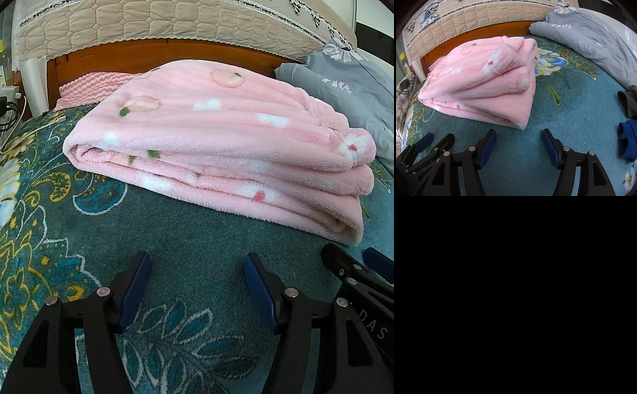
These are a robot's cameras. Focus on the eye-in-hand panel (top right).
depth of the spot at (513, 93)
(A) 4 inches
(B) 7 inches
(A)

How far does the camera sit from the spot at (557, 127)?
(A) 5 inches
(B) 3 inches
(A)

How far is the spot at (537, 38) to the spot at (513, 93)?
(A) 78 inches
(B) 38 inches
(C) 19 inches
(D) 9 inches
(C)

Estimate how far from the lens the spot at (540, 156) is.
(A) 2 inches
(B) 4 inches
(B)

how far the spot at (540, 156) from the spot at (557, 127)
(A) 2 inches
(B) 3 inches
(C) 10 inches
(D) 6 inches
(A)

Tell me whether the spot at (501, 159) is closer to the camera than the spot at (529, 119).
(A) No
(B) Yes
(B)

